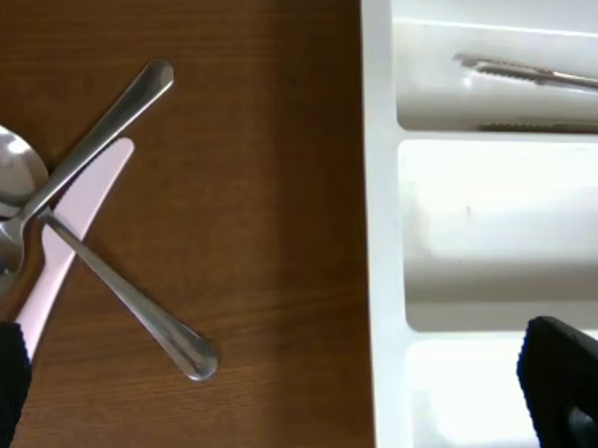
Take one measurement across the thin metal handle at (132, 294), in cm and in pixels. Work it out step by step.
Actual size ≈ 12.3 cm
Opposite edges: (52, 214), (211, 373)
Size in the image = √((211 − 52)² + (373 − 214)²) = 225 px
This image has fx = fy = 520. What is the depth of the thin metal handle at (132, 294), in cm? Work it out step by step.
Depth = focal length × actual size ÷ size in the image = 520 × 12.3 ÷ 225 = 28.4 cm
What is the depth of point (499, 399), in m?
0.299
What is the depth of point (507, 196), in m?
0.324
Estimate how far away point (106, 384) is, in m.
0.275
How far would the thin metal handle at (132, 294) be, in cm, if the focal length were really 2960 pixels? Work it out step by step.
Depth = focal length × actual size ÷ size in the image = 2960 × 12.3 ÷ 225 = 161.8 cm
